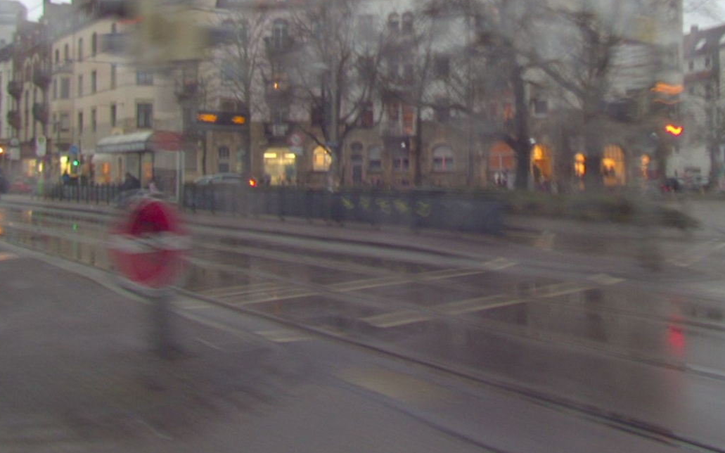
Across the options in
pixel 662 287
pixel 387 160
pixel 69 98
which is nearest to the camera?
pixel 662 287

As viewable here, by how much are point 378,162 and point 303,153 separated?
25720mm

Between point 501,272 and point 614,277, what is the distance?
173 cm

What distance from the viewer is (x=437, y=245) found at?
14.5 metres

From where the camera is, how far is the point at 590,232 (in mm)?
20816

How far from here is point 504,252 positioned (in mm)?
13431

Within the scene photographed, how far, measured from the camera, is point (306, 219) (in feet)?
63.4

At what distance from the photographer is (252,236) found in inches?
706

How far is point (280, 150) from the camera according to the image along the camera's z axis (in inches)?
2293

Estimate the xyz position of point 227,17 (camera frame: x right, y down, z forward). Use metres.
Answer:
(-11.30, -17.04, 57.99)

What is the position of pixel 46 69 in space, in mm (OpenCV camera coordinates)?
(-34271, -16581, 76722)

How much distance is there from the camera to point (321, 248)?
15.4 m

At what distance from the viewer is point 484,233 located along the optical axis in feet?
45.6

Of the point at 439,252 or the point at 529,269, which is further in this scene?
the point at 439,252

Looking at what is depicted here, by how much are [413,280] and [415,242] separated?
946 mm

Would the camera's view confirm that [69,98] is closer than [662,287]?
No

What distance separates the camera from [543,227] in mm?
22248

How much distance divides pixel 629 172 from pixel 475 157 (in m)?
11.0

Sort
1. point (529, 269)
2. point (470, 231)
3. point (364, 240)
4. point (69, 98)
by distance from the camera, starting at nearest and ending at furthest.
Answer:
point (529, 269) < point (470, 231) < point (364, 240) < point (69, 98)

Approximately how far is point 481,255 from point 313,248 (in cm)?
424

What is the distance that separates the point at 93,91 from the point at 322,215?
52.9m

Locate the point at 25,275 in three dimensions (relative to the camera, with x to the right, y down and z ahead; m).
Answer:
(-4.98, 0.68, 10.80)

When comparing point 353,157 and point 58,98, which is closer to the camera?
point 353,157
